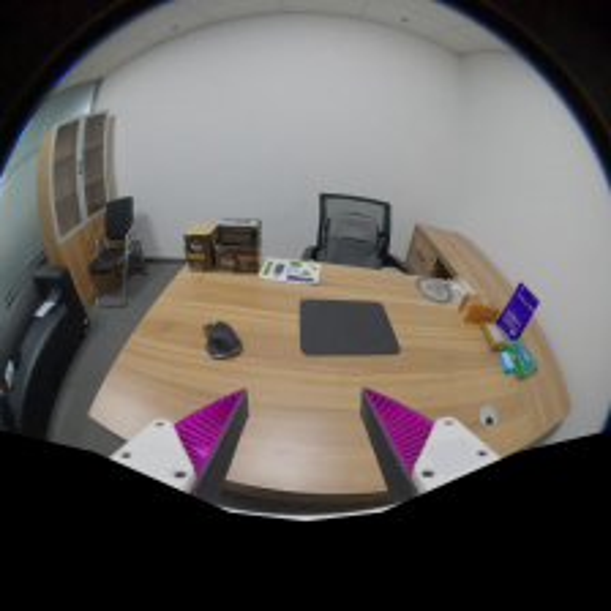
- Is a wooden desk visible?
= yep
- Which is further into the scene, the black office chair seen at (350, 227) or the spot at (415, 317)? Don't guess: give "missing" if it isn't shown.
= black office chair seen at (350, 227)
- What distance separates the spot at (443, 173) from the camera? Answer in centimetres. Number only.
= 150.9
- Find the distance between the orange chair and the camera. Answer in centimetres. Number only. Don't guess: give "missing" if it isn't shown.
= missing
- Which is further into the scene, the spot at (287, 290) or the dark computer mouse? Don't guess: give "missing" if it isn't shown.
= spot at (287, 290)
